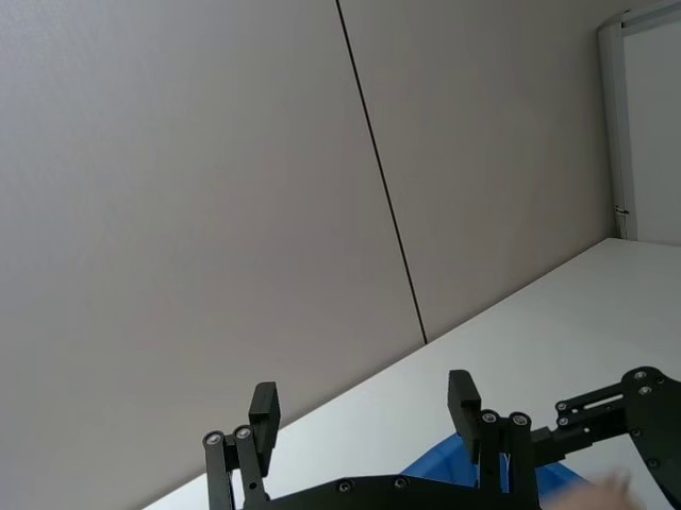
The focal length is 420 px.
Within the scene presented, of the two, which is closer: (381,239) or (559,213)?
(381,239)

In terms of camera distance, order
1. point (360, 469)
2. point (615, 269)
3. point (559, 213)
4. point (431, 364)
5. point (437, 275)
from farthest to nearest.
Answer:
1. point (559, 213)
2. point (615, 269)
3. point (437, 275)
4. point (431, 364)
5. point (360, 469)

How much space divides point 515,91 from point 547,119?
0.082 metres

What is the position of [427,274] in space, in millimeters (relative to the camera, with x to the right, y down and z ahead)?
(122, 36, 604)

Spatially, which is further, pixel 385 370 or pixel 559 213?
pixel 559 213

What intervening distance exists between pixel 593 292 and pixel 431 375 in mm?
284

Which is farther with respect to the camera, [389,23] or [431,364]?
[431,364]

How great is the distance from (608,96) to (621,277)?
301mm

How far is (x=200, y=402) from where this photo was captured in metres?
0.485

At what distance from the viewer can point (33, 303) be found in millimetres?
397

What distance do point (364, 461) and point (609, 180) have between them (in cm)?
65.1

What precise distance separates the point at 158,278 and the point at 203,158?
0.137 m

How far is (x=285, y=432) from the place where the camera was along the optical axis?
51.4cm

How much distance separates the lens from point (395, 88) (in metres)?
0.534

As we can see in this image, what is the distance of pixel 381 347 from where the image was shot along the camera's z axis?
587mm

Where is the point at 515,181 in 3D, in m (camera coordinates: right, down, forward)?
(0.269, -0.106, 0.651)

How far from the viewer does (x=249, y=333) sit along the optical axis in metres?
0.499

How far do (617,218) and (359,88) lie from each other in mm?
550

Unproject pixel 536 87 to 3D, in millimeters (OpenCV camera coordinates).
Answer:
(298, -249, 639)

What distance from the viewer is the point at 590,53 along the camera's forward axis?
26.67 inches

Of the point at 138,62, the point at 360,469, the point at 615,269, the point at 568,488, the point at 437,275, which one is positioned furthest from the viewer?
the point at 615,269

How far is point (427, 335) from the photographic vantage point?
621mm

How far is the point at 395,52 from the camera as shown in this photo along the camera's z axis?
52.6 cm
